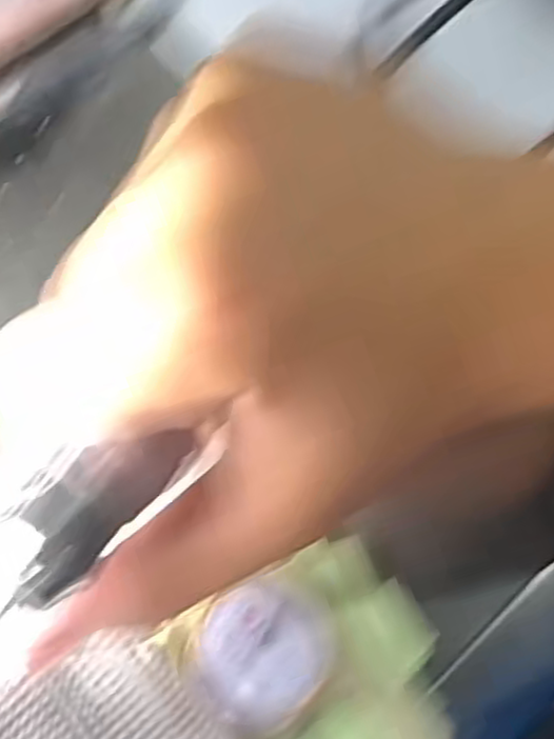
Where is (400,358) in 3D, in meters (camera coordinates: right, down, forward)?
(0.023, -0.001, 0.148)

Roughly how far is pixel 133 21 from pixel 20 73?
0.047 metres

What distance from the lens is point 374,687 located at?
200mm

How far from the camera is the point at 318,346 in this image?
5.37 inches

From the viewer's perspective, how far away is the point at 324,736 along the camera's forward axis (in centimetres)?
19.7

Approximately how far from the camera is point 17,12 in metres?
0.283

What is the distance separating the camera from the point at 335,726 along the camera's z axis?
0.198 m

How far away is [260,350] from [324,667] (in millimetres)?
109

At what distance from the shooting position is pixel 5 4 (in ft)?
0.918

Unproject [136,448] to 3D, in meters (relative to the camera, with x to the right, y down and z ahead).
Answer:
(-0.025, 0.015, 0.138)

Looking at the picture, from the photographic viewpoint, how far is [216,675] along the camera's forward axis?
0.640 ft

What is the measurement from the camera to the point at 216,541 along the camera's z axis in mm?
156

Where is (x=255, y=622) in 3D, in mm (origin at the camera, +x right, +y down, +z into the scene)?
(-6, 68, 200)

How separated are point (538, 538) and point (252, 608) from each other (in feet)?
0.300

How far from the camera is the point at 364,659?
201 mm
